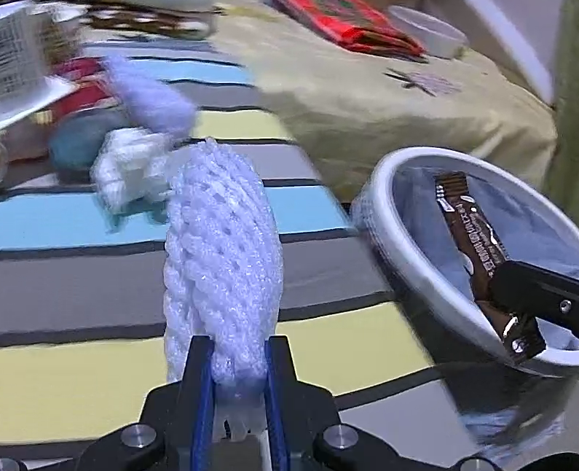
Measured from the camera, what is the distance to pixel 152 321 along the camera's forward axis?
0.625 feet

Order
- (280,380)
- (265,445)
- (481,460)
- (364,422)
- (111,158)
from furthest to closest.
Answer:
(111,158)
(364,422)
(265,445)
(280,380)
(481,460)

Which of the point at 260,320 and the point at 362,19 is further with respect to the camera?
the point at 362,19

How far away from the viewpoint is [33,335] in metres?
0.164

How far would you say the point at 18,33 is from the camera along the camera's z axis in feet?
0.617

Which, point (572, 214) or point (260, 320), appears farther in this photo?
point (572, 214)

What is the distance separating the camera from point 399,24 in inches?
42.76

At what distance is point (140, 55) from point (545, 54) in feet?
3.397

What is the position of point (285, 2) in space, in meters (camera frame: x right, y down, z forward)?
(0.000, -0.546, 0.958)

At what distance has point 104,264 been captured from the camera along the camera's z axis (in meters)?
0.205

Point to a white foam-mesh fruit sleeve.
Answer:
[223,262]

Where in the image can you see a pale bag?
(420,210)

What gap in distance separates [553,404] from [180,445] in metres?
0.344

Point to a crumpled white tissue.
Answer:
(132,167)

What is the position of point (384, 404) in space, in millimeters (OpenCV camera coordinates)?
(44, 76, 192)

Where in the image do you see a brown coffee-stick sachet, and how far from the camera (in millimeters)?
(481, 247), 183 millimeters

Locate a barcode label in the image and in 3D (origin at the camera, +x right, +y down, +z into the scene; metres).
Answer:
[1,65], at (-0.150, -0.091, 0.189)

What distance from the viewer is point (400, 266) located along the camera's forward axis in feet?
0.878

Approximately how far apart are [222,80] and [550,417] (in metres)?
0.422

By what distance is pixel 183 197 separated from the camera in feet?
0.487

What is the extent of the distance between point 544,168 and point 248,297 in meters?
1.000

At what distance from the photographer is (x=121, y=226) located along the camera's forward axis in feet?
0.749
